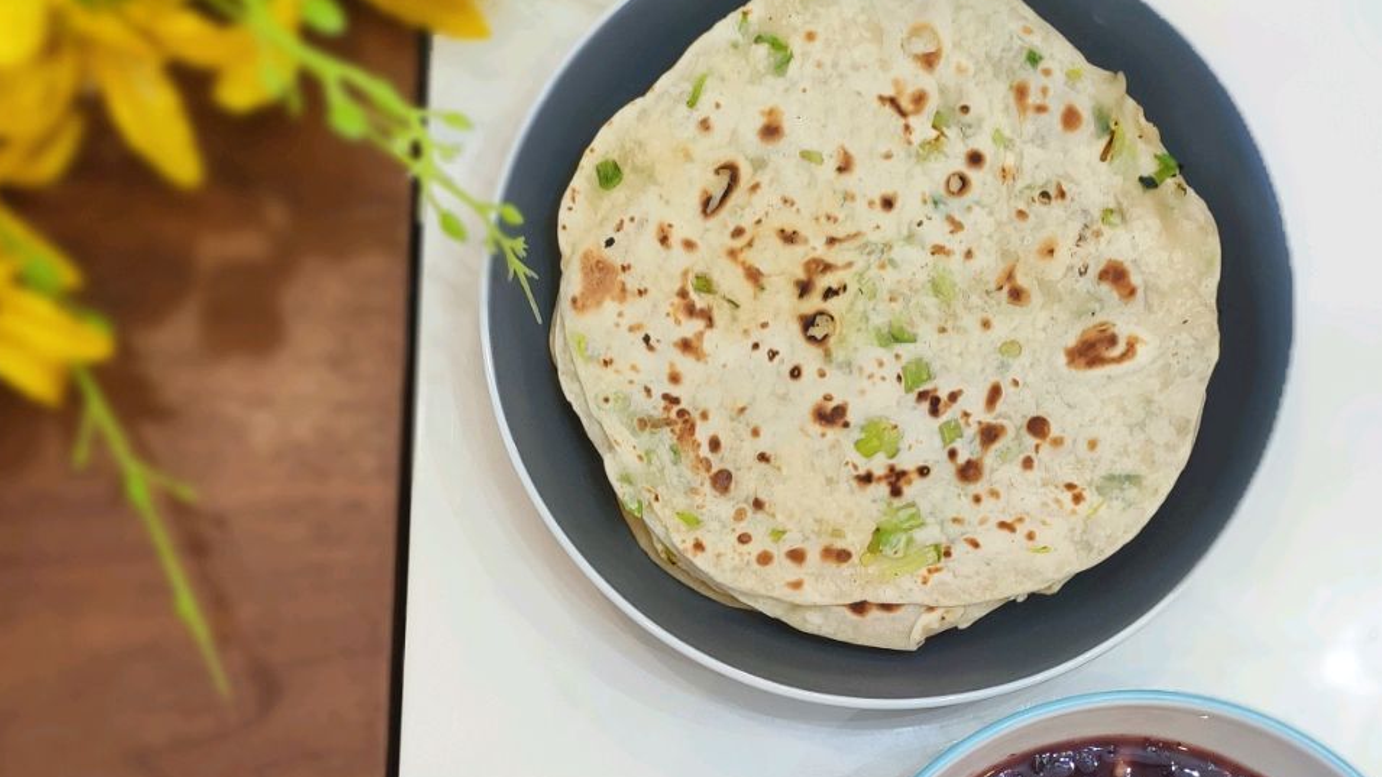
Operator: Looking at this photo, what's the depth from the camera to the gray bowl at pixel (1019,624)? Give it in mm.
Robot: Seen from the camera, the gray bowl at pixel (1019,624) lies at a depth of 579 mm.
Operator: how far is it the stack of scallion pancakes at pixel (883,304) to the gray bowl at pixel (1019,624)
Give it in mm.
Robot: Measured in 3D, the distance from the stack of scallion pancakes at pixel (883,304) to the gray bowl at pixel (1019,624) is 93 mm.
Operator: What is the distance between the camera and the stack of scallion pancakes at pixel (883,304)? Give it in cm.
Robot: From the viewpoint of this photo, the stack of scallion pancakes at pixel (883,304) is 56.6 cm away.
